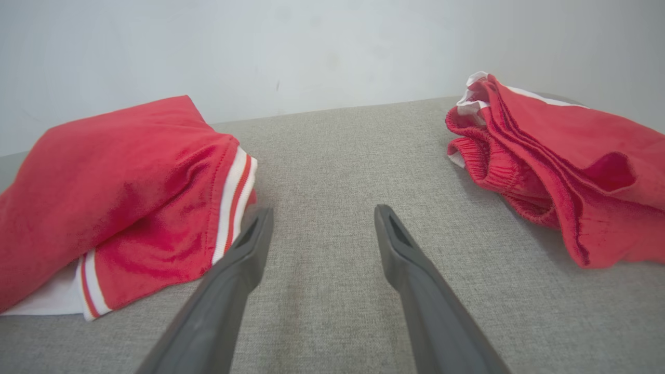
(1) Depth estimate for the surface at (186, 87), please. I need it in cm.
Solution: 48 centimeters
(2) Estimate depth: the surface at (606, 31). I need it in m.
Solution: 0.41 meters
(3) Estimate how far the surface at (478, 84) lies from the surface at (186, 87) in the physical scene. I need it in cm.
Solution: 50 centimeters
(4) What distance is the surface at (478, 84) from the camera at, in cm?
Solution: 19 centimeters
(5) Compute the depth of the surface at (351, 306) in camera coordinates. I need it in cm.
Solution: 13 centimeters
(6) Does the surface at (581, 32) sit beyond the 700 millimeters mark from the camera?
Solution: no
